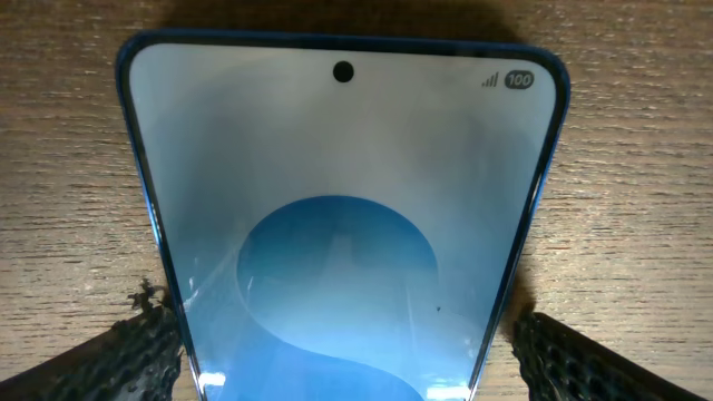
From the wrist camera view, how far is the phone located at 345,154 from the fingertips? 52 millimetres.
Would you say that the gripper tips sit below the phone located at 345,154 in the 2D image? Yes.
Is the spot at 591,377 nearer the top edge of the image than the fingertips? No.
